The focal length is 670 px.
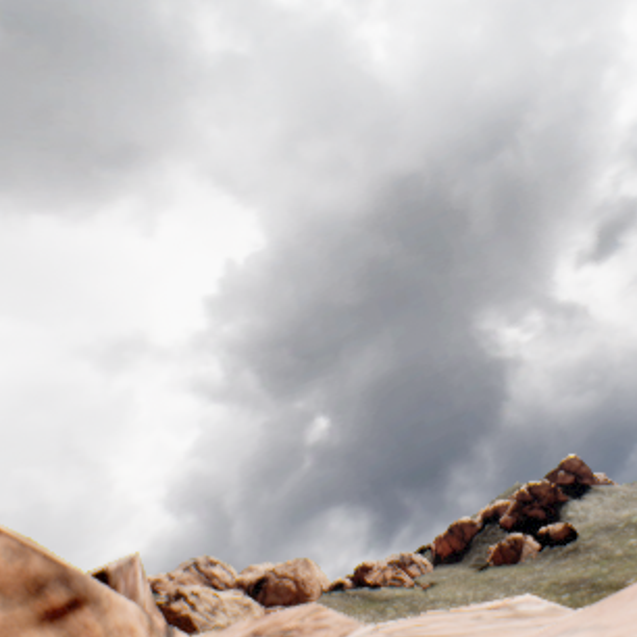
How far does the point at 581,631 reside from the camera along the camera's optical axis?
4140 mm

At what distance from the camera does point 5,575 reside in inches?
305

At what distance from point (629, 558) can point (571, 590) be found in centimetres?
944

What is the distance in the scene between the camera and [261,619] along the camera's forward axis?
28094 mm

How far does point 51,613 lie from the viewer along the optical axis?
7.88 metres

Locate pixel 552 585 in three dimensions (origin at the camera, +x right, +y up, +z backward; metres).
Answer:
(28.16, -29.97, -79.57)

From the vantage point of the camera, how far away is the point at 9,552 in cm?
796

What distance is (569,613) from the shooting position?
29.2 ft

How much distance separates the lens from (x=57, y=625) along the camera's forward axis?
7.84 meters

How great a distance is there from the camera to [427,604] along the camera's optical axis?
8489cm

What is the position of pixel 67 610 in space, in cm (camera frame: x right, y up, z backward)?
(-244, -289, -806)

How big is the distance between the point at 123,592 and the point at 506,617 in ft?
22.8

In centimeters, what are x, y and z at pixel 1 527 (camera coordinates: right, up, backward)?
(-324, -209, -827)

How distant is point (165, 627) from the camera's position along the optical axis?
923cm
